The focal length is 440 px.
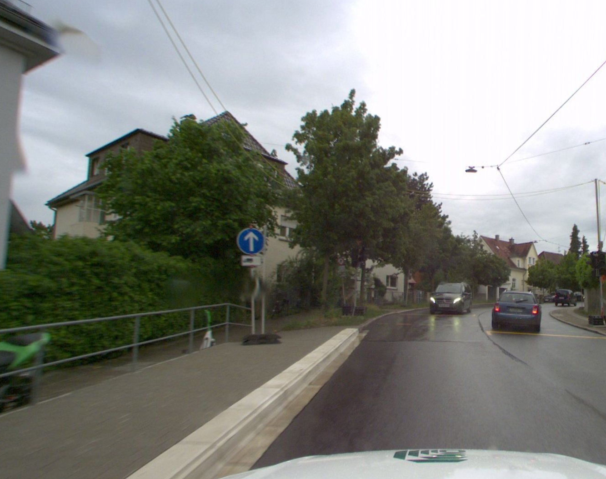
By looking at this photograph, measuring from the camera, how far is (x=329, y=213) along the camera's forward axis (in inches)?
594

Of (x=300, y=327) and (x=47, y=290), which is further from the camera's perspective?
(x=300, y=327)

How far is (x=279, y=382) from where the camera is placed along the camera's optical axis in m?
6.14

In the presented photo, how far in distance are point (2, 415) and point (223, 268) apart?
38.0 ft

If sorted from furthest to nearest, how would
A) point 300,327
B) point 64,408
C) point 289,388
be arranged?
point 300,327 > point 289,388 > point 64,408

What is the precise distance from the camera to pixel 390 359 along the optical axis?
8519 mm

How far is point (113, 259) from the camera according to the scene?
1041 cm

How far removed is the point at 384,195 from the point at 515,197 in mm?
6062

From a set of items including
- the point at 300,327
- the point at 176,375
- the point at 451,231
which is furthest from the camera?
the point at 451,231

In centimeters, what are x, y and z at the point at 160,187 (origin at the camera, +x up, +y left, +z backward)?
(165, 450, -1703)

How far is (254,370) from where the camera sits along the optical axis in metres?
7.04

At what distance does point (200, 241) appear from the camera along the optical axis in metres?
16.5

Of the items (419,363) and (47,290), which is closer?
(419,363)

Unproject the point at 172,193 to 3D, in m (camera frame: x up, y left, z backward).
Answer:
(1.50, 4.22, -17.35)

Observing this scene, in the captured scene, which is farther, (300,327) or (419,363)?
(300,327)

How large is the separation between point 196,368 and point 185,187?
10.1 m

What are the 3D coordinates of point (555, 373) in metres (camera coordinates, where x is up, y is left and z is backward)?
(-2.25, -4.26, -6.58)

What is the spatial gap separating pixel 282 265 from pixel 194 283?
1096 centimetres

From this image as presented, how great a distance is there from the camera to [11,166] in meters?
9.05

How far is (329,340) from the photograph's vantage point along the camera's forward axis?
10.3 m

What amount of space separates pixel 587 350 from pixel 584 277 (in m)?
19.1

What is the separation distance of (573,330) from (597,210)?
5254 millimetres

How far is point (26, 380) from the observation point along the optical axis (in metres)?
6.37
